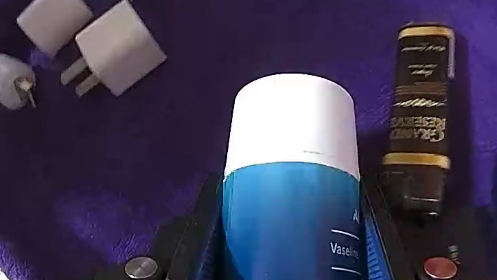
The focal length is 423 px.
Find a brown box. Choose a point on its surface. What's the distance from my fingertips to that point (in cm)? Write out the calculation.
Where the fingertips would meet: at (294, 196), depth ~ 12.9 cm
Brown box: at (420, 122), depth ~ 13.9 cm
Forward = object depth - fingertip depth = 13.9 - 12.9 = 1.0 cm
Right of the fingertips ~ 4.3 cm
Down from the fingertips ~ -2.2 cm
Total distance = sqrt(forward**2 + right**2 + down**2) = sqrt(1.0**2 + 4.3**2 + (-2.2)**2) = 4.9 cm
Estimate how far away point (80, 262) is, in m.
0.142
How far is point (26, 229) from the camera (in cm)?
14.9
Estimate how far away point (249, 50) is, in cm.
17.9
